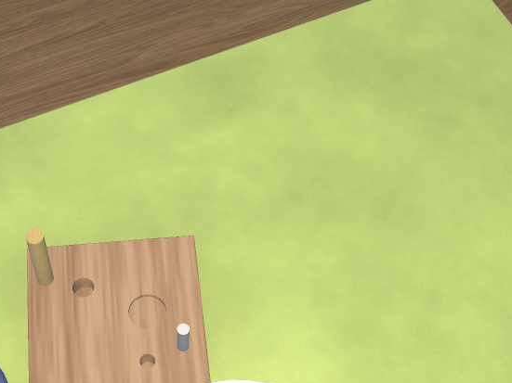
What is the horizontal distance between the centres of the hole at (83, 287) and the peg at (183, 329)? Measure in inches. 2.6
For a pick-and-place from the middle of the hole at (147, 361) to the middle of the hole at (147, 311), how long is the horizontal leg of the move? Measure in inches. 1.2
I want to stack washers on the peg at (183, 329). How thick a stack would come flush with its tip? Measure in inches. 0.9
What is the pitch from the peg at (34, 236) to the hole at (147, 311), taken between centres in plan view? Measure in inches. 2.4
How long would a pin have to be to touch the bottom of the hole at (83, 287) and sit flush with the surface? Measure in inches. 0.5
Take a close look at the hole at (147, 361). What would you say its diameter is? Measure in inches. 0.3
